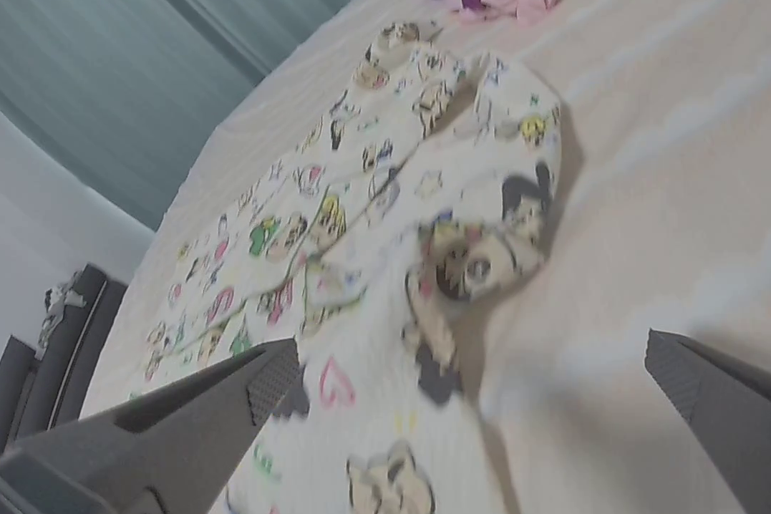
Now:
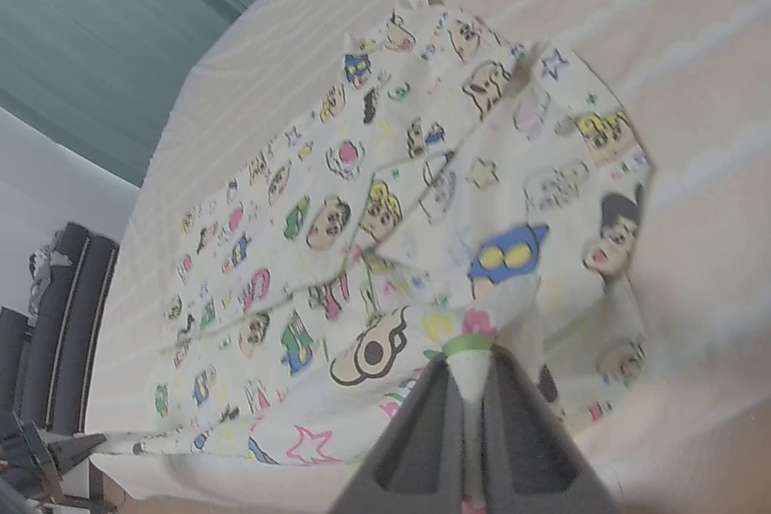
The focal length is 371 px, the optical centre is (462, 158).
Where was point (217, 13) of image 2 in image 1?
[241, 73]
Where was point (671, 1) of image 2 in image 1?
[678, 52]
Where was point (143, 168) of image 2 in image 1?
[161, 213]
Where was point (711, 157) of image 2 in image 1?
[732, 273]
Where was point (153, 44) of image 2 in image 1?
[180, 99]
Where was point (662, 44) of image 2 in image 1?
[666, 108]
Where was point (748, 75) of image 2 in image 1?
out of view
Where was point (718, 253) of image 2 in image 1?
hidden
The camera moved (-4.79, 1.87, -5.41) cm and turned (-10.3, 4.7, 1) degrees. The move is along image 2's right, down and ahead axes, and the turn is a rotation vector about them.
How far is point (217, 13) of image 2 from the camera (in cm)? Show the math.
In image 1: (241, 73)
Lens distortion: too large to triangulate
Depth ≈ 146.1 cm
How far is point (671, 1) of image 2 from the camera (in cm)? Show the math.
In image 1: (678, 52)
Lens distortion: too large to triangulate
Depth ≈ 24.5 cm
